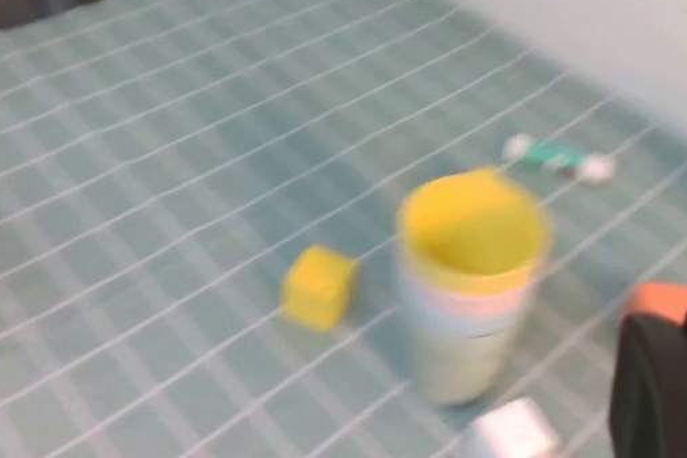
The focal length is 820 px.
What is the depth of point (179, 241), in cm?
61.0
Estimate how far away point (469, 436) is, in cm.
50.5
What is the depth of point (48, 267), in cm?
58.5
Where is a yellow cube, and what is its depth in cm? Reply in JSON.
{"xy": [317, 285], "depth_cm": 54.6}
